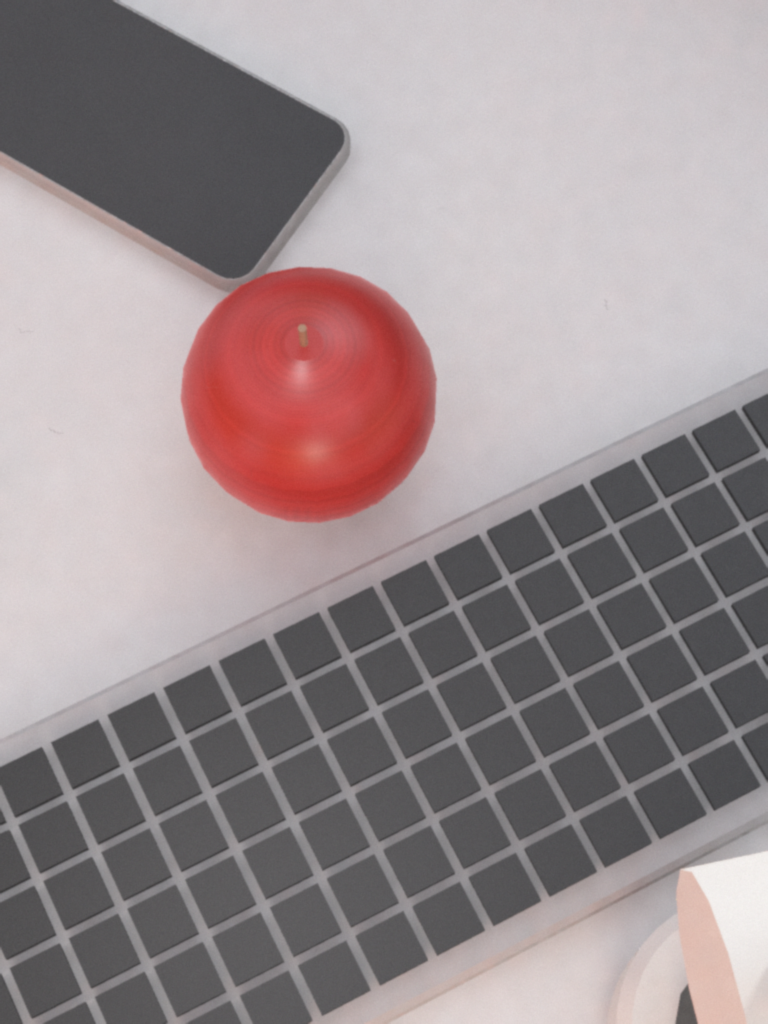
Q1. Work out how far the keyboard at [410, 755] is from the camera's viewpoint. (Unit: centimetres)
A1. ~58.2 cm.

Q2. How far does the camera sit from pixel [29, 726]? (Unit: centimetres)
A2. ~59.0 cm.

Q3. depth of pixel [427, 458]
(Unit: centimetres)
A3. ~63.4 cm.

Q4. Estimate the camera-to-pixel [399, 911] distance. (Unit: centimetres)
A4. ~56.7 cm.

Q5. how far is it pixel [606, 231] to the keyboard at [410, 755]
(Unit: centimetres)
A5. ~20.4 cm.

